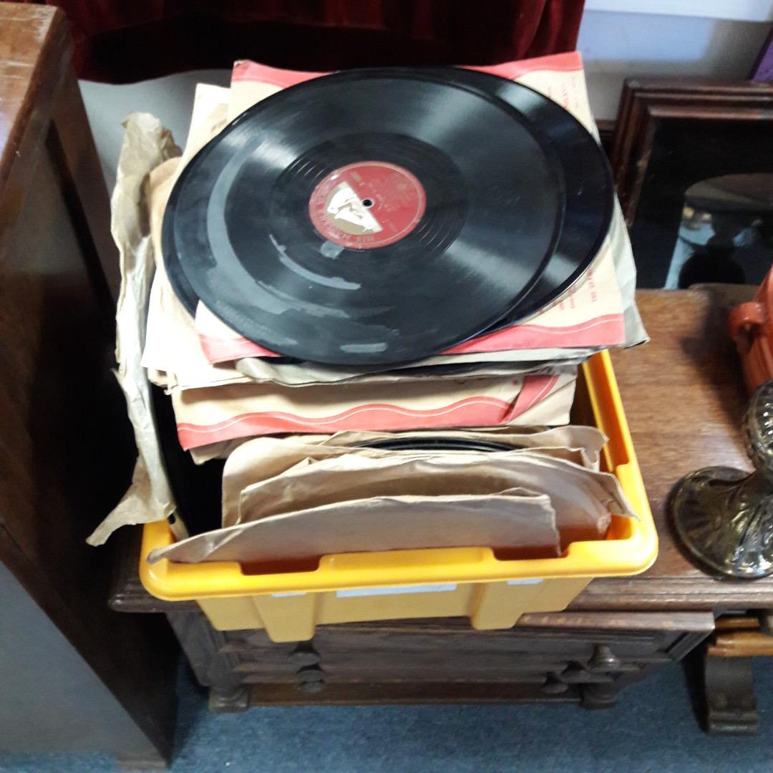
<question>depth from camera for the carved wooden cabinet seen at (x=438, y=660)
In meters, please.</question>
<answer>1.060 meters</answer>
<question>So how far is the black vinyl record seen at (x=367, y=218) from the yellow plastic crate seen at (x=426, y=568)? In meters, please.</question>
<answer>0.233 meters</answer>
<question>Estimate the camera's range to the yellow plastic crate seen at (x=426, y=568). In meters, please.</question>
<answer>0.786 meters</answer>
